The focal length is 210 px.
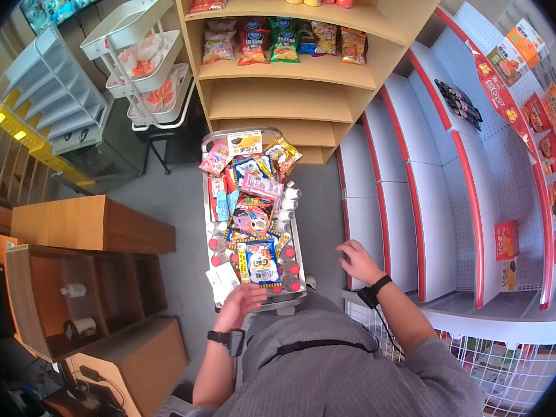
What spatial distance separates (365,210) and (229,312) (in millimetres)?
1116

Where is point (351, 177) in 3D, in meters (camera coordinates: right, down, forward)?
(0.531, -0.225, 1.480)

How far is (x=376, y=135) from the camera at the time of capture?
123.5 cm

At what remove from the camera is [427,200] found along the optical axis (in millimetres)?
848

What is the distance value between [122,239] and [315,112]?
4.221 ft

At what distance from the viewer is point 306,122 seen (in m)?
1.324

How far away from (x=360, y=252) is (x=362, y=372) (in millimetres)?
389

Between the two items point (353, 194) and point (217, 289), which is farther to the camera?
point (353, 194)

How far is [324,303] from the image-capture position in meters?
0.804

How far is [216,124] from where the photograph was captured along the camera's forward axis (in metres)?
1.331

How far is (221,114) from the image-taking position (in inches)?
42.65

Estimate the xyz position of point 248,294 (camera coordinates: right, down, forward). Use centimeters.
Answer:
(-7.9, 22.8, 53.3)

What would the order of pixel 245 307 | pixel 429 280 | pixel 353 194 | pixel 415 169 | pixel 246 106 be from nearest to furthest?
pixel 245 307, pixel 429 280, pixel 415 169, pixel 246 106, pixel 353 194

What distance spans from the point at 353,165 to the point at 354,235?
0.494 meters

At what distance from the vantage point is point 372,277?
1.708 ft

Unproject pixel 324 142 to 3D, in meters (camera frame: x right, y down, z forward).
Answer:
(0.330, -0.469, 1.452)

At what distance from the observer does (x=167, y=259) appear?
56.69 inches

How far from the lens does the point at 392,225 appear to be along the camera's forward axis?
1.079 m

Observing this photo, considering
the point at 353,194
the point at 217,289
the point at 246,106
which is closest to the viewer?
the point at 217,289

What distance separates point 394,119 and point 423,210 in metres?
0.516

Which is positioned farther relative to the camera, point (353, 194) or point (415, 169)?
point (353, 194)

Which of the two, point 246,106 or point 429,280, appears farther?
point 246,106

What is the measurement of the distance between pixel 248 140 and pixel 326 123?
30.20 inches
